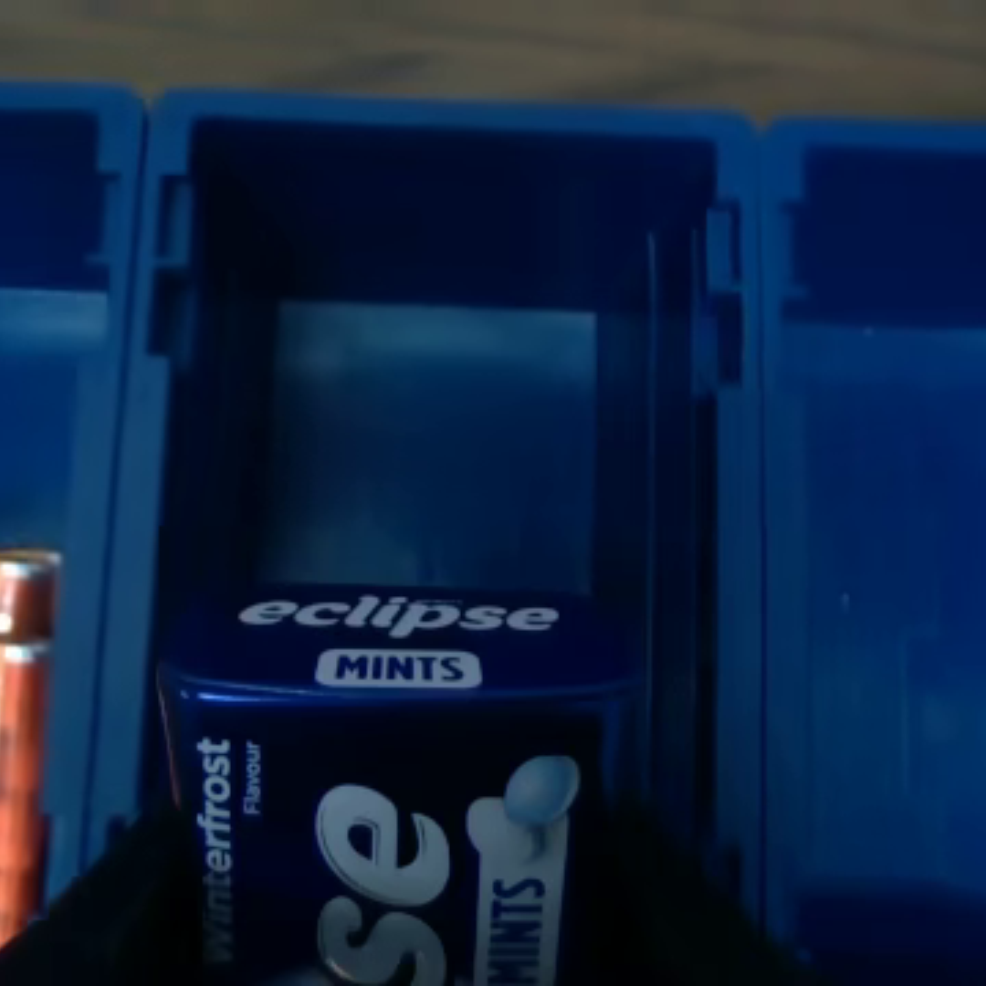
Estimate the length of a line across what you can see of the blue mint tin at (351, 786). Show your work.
Physical span ≈ 3.3 cm
Endpoints: (176, 786), (609, 786)
Apparent span = 609 - 176 = 433 px
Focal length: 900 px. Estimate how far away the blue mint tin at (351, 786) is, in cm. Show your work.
Depth = focal length * physical span / apparent span = 900 * 3.3 / 433 = 6.9 cm
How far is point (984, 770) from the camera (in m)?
0.21
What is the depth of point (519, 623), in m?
0.07
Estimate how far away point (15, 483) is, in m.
0.21
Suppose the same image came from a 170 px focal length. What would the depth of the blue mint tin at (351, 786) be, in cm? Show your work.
Depth = focal length * physical span / apparent span = 170 * 3.3 / 433 = 1.3 cm
